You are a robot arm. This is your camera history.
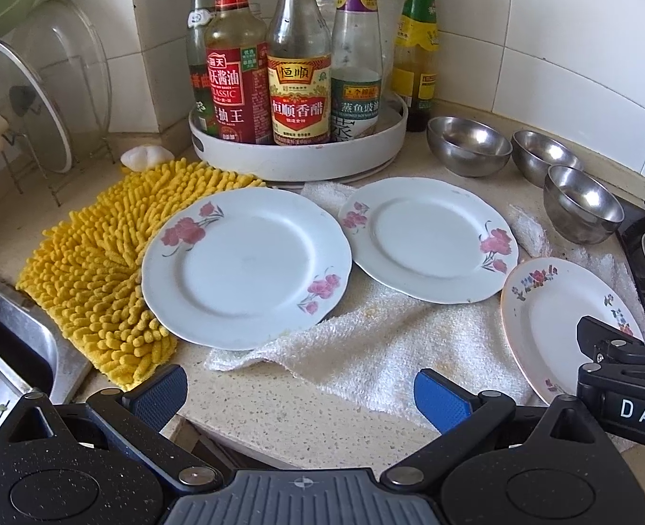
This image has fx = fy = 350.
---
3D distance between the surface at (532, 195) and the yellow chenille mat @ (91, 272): 0.525 metres
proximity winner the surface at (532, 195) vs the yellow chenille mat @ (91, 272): the yellow chenille mat @ (91, 272)
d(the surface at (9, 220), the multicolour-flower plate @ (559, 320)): 0.702 metres
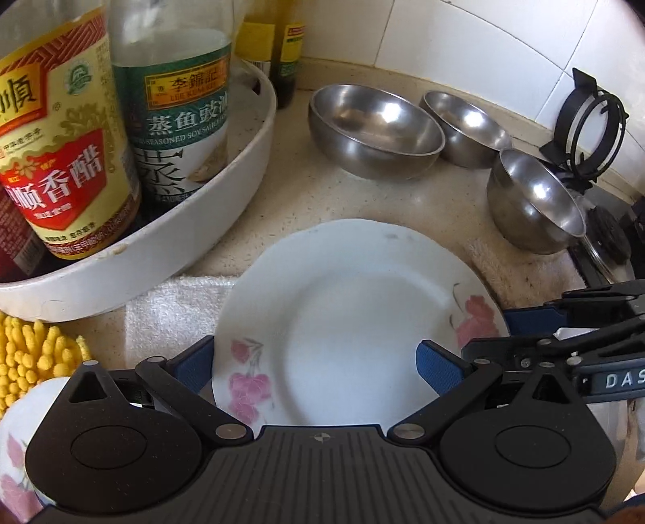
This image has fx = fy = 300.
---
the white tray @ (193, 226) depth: 0.140 metres
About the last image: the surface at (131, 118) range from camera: 0.102 metres
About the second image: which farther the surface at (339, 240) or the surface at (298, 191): the surface at (298, 191)
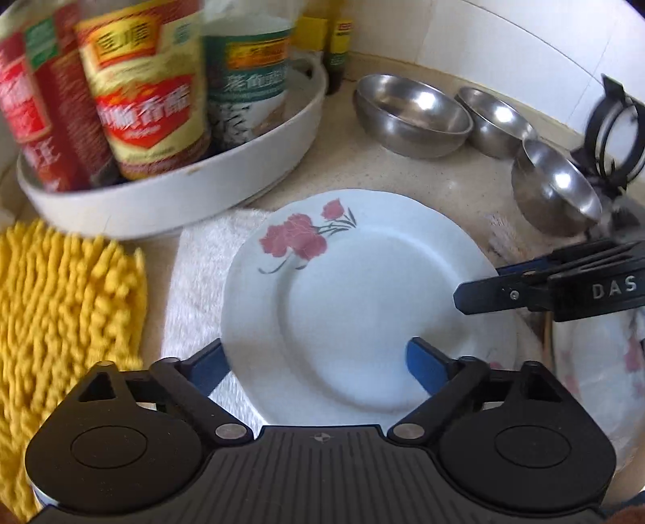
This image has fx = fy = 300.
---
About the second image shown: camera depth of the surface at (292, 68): 0.250 metres
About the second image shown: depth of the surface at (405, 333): 0.169 metres
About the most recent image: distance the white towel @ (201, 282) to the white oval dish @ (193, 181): 0.059 metres
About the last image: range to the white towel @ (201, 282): 0.167 metres
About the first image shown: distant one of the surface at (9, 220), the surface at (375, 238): the surface at (9, 220)
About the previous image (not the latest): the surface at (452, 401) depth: 0.071 metres
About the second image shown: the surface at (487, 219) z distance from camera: 0.254 metres
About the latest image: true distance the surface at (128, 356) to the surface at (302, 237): 0.118 metres
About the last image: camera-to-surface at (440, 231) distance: 0.180 metres
